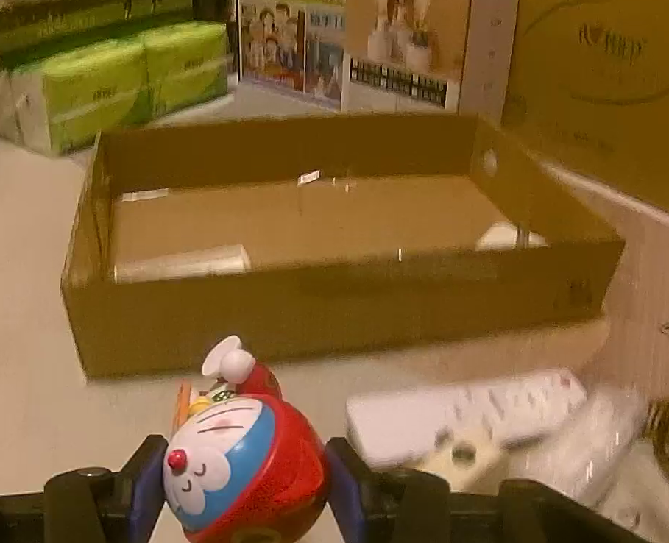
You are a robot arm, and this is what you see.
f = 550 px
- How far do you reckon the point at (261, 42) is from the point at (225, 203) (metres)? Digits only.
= 0.337
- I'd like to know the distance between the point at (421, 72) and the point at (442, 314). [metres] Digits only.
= 0.270
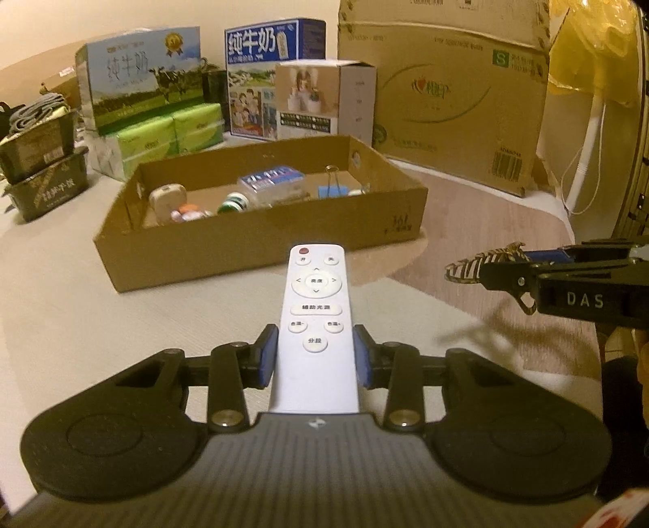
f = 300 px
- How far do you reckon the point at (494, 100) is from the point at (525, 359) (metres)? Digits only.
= 0.409
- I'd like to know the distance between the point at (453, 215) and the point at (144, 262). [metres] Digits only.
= 0.375
